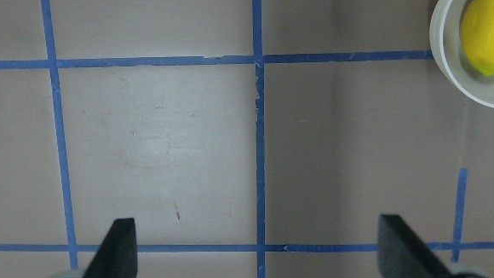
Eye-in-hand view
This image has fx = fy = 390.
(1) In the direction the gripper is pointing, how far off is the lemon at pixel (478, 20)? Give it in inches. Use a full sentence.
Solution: Depth-wise, along the approach, the lemon at pixel (478, 20) lies in front of the fingers by 9.4 in.
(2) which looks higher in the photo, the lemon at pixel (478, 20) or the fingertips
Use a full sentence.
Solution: In the photo, the lemon at pixel (478, 20) appears higher than the fingertips.
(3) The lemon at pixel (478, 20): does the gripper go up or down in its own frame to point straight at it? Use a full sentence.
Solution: In the end effector's frame, pointing straight at the lemon at pixel (478, 20) requires the gripper to move up.
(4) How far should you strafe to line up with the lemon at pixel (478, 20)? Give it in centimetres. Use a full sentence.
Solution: Seen from the wrist camera, the lemon at pixel (478, 20) is offset from the fingertips by 23.5 cm right.
